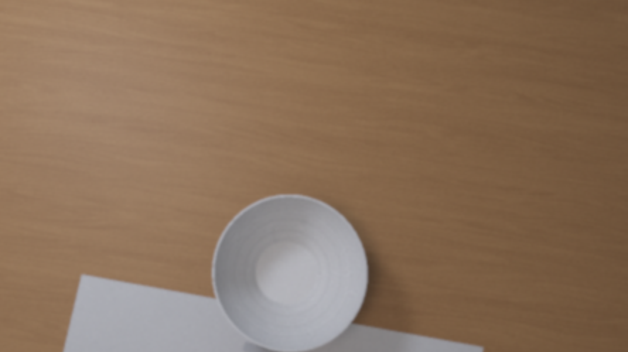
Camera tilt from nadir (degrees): 13
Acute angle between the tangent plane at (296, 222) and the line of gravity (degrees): 34
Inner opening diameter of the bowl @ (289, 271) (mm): 174
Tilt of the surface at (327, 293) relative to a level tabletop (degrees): 55
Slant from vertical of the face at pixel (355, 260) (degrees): 27
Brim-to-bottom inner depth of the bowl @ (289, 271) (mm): 77
